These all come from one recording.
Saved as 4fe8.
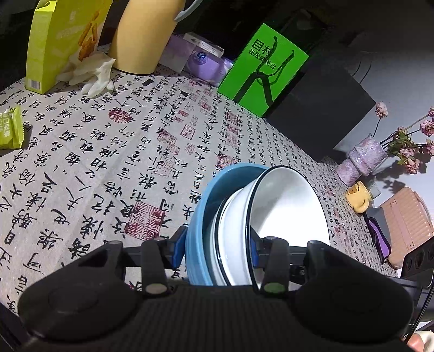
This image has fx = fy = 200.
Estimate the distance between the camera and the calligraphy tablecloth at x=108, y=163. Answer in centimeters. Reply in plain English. Relative to the camera, the calligraphy tablecloth at x=108, y=163 sits at a depth of 24.2 centimetres.
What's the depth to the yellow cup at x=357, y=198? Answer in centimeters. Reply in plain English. Relative to the camera, the yellow cup at x=357, y=198 sits at a depth of 63.2 centimetres.
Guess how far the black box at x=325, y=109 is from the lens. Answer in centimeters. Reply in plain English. The distance from the camera to the black box at x=325, y=109 is 58.5 centimetres.
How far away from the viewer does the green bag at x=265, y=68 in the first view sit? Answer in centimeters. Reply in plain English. As far as I can tell, the green bag at x=265, y=68 in the first view is 54.5 centimetres from the camera.
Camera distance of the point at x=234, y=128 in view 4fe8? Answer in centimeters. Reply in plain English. The camera is separated from the point at x=234, y=128 in view 4fe8 by 49.5 centimetres.
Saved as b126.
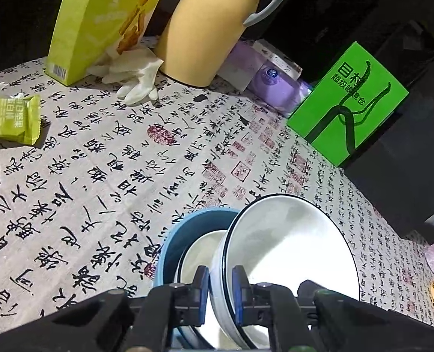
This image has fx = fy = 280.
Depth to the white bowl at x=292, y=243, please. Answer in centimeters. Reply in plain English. Looking through the camera, the white bowl at x=292, y=243 is about 20.9 centimetres away.
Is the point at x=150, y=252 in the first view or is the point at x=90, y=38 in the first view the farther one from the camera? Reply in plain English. Between the point at x=150, y=252 in the first view and the point at x=90, y=38 in the first view, the object deeper in the scene is the point at x=90, y=38 in the first view.
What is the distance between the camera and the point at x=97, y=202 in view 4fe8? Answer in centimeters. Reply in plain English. The point at x=97, y=202 in view 4fe8 is at a depth of 20.2 centimetres.
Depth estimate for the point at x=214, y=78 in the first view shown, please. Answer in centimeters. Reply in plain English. The range from the camera to the point at x=214, y=78 in the first view shown is 61.1 centimetres.
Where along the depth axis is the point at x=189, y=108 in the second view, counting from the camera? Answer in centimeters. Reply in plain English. The range from the camera to the point at x=189, y=108 in the second view is 48.6 centimetres.
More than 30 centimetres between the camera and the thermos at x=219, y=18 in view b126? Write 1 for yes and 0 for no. 1
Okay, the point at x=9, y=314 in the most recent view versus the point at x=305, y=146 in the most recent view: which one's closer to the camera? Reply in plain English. Of the point at x=9, y=314 in the most recent view and the point at x=305, y=146 in the most recent view, the camera is closer to the point at x=9, y=314 in the most recent view.
